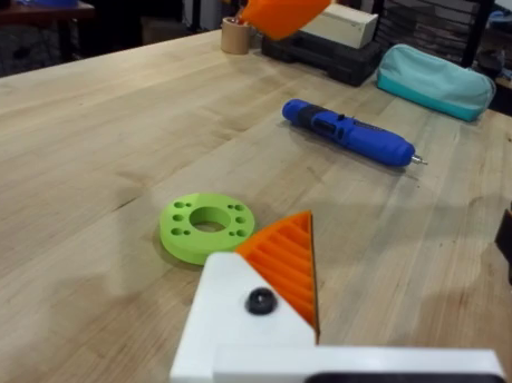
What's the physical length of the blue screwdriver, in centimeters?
22.6 centimeters
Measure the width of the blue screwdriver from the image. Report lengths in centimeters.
4.3 centimeters
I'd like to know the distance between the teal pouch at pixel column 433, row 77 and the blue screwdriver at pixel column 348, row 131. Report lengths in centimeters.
33.8 centimeters
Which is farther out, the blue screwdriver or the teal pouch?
the teal pouch
